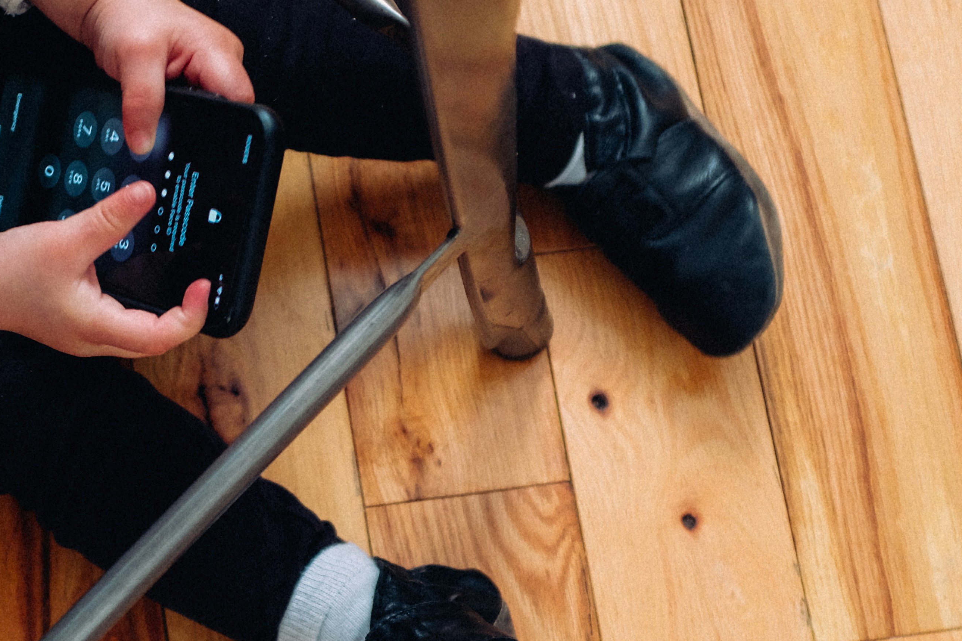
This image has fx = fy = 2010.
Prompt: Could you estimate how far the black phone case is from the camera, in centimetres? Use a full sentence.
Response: Measured from the camera, the black phone case is 72.9 cm away.

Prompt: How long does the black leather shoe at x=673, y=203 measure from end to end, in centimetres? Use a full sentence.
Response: From one end to the other, the black leather shoe at x=673, y=203 is roughly 13.9 cm.

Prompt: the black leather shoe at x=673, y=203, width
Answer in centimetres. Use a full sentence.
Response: The black leather shoe at x=673, y=203 is roughly 7.1 cm across.

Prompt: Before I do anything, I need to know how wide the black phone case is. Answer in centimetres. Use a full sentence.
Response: The real-world width of the black phone case is close to 8.6 cm.

